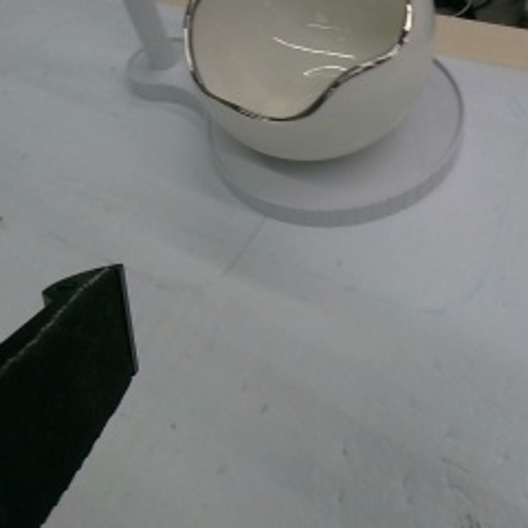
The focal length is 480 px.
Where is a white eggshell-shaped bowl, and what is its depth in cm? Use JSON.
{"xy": [304, 75], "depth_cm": 31.8}
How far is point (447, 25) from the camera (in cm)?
40.0
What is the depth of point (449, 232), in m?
0.273
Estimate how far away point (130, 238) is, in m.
0.292
